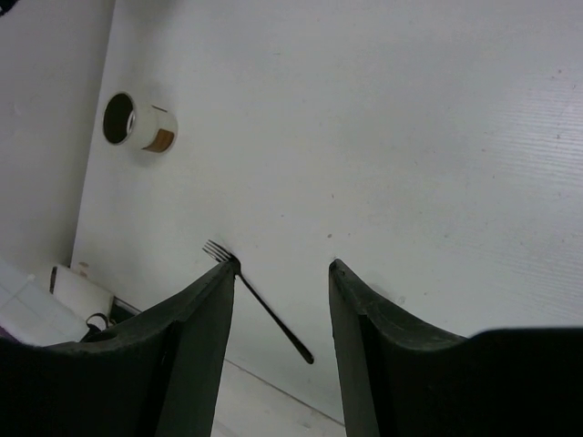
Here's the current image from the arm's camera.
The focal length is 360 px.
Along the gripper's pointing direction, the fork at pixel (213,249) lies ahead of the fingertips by 0.22 metres.
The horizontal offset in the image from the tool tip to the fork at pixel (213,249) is 0.11 metres left.
